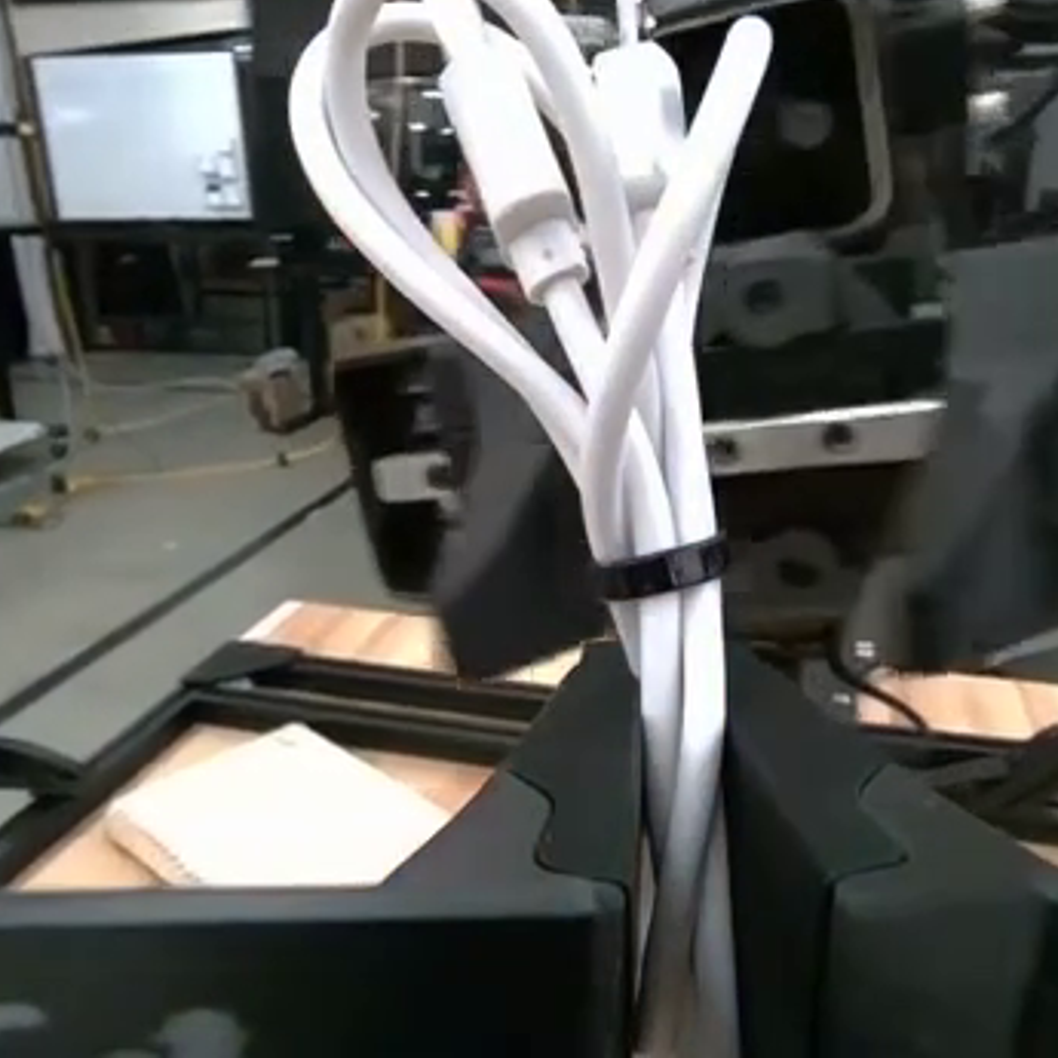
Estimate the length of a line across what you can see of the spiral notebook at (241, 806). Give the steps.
Real size ≈ 17.9 cm
Endpoints: (108, 810), (430, 802)
Size in the image = sqrt((430 - 108)^2 + (810 - 802)^2) = 322 px
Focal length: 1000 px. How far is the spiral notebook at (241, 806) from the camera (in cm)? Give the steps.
Depth = focal length * real size / size in the image = 1000 * 17.9 / 322 = 55.6 cm
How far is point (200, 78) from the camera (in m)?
4.71
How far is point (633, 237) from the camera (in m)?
0.09
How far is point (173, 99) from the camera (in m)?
4.67
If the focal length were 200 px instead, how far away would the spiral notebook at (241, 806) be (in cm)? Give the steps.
Depth = focal length * real size / size in the image = 200 * 17.9 / 322 = 11.1 cm
